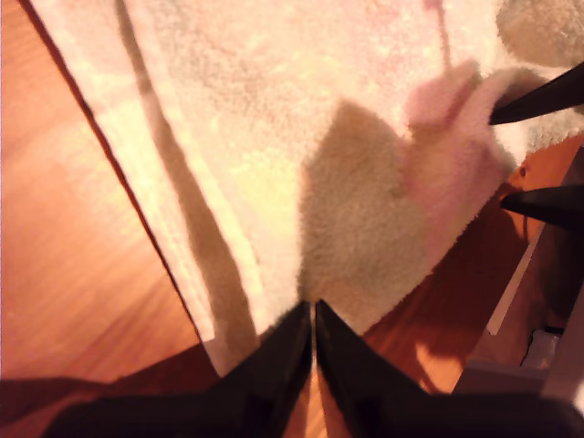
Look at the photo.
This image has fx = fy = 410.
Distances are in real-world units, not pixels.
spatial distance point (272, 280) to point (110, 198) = 5 cm
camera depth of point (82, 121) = 11 cm
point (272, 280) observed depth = 12 cm
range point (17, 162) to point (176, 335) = 6 cm
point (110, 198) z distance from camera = 11 cm
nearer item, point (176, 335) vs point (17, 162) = point (17, 162)
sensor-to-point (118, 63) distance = 11 cm
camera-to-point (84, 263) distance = 10 cm
